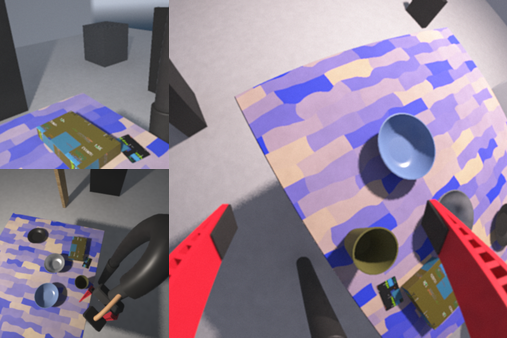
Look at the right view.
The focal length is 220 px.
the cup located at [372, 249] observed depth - 45.4 cm
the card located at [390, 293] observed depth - 46.6 cm
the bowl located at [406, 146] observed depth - 53.2 cm
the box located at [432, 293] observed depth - 45.7 cm
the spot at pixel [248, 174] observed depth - 119.4 cm
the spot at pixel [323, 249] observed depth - 44.8 cm
